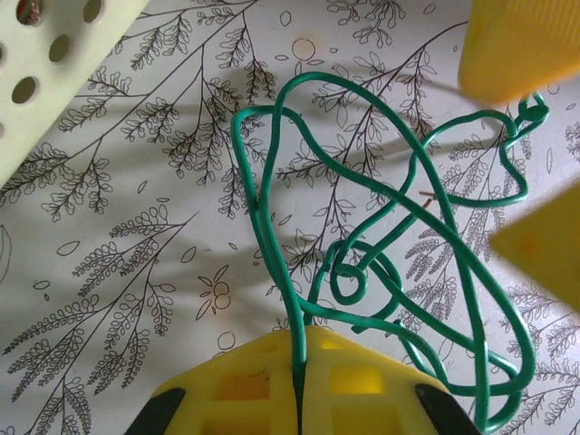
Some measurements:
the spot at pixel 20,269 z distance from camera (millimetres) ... 107
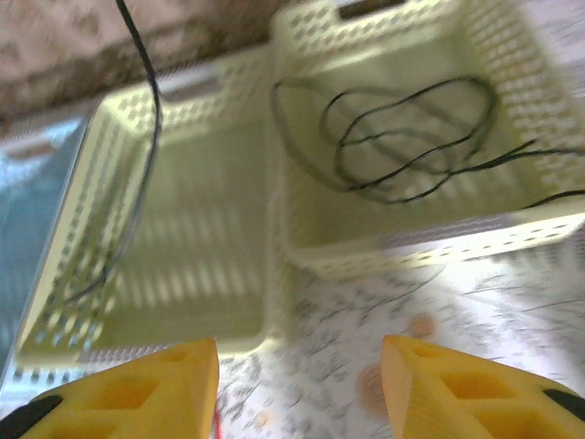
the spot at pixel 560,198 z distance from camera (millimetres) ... 261
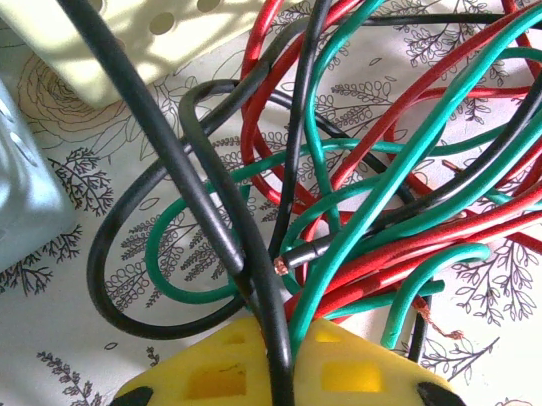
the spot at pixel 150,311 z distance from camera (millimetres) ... 105
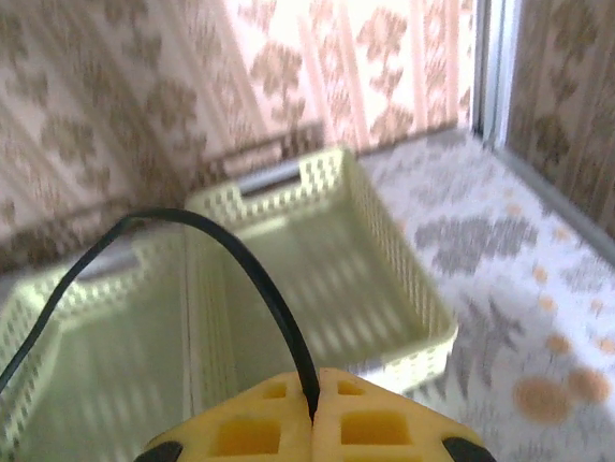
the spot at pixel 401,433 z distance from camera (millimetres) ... 69
